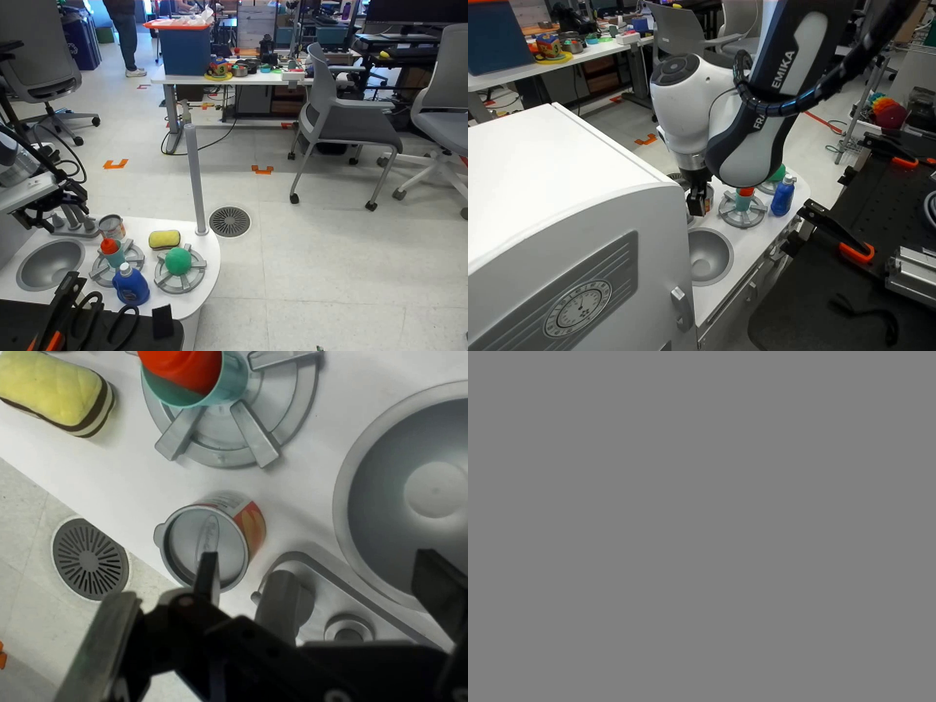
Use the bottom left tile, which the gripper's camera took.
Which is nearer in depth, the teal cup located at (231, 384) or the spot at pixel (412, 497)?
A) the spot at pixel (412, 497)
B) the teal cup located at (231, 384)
B
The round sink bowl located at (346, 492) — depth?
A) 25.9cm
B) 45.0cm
A
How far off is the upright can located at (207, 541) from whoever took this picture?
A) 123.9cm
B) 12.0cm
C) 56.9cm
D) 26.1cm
D
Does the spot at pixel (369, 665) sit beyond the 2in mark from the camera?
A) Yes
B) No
A
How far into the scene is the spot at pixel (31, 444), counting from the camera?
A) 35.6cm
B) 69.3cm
A
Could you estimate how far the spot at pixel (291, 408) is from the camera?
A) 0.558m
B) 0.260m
B
